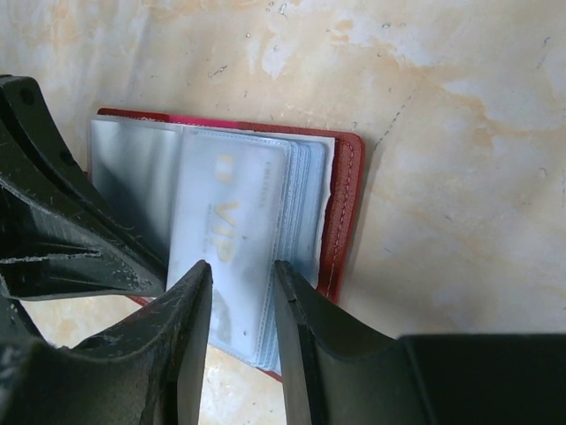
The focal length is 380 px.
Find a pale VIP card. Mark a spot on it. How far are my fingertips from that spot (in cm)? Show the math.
Where the fingertips would meet: at (244, 268), depth ≈ 14.9 cm
Pale VIP card: at (232, 164), depth ≈ 15.7 cm
Forward = object depth - fingertip depth = 15.7 - 14.9 = 0.8 cm
Right of the fingertips ≈ -0.5 cm
Down from the fingertips ≈ -4.1 cm
Total distance = √(forward² + right² + down²) = √(0.8² + (-0.5)² + (-4.1)²) = 4.2 cm
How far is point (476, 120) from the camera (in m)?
0.119
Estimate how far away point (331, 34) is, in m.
0.147
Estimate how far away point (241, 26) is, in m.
0.172
